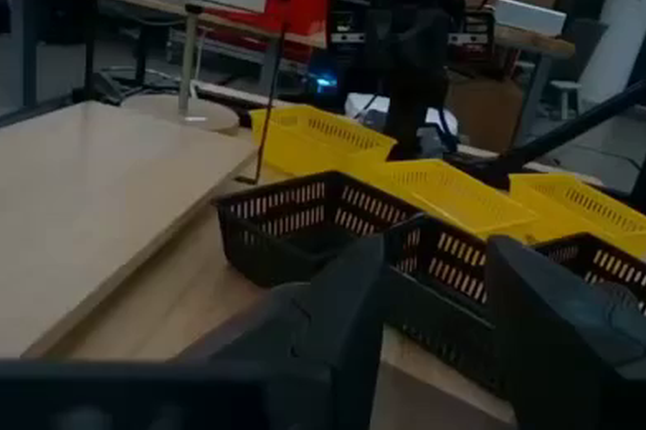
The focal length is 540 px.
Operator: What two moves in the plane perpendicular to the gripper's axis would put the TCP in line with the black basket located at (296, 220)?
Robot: Shift 10.5 cm left and 16.5 cm down.
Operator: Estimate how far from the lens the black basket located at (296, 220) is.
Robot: Around 51.3 cm.
